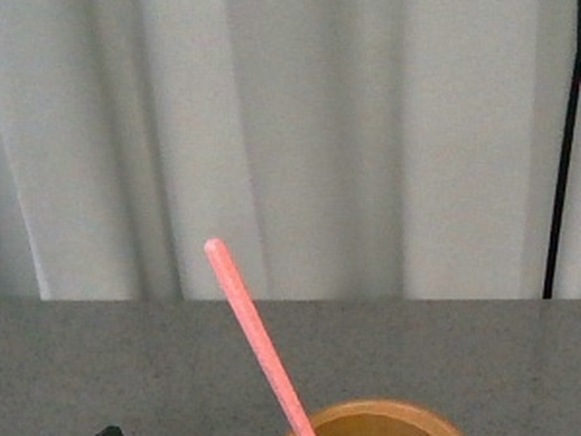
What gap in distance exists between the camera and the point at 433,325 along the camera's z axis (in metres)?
0.624

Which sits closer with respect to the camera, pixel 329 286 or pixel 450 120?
pixel 450 120

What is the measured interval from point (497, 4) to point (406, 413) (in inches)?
12.78

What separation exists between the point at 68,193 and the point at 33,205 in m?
0.031

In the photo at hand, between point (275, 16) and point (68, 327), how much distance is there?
1.016 feet

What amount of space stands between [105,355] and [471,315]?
300mm

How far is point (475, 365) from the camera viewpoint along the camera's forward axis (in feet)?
1.862

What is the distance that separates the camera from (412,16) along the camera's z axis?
1.816 ft

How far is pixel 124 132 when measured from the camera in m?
0.660

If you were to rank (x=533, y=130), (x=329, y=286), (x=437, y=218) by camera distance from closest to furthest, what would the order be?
(x=533, y=130), (x=437, y=218), (x=329, y=286)

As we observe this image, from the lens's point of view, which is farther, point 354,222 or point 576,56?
point 354,222

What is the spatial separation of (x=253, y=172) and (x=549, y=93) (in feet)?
0.768

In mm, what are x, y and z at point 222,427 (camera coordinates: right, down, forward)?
(-46, 145, 528)

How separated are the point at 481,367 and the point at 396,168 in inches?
7.10

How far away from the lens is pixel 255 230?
0.641 metres

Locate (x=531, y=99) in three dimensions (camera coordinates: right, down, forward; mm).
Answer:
(179, -88, 562)

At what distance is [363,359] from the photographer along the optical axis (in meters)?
0.586

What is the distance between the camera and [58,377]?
59.5cm

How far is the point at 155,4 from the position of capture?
1.879ft

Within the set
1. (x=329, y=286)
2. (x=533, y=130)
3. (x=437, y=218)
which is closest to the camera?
(x=533, y=130)

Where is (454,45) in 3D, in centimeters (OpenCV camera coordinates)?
(11.9, -12.4, 55.5)

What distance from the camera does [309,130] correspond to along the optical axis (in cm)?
61.2
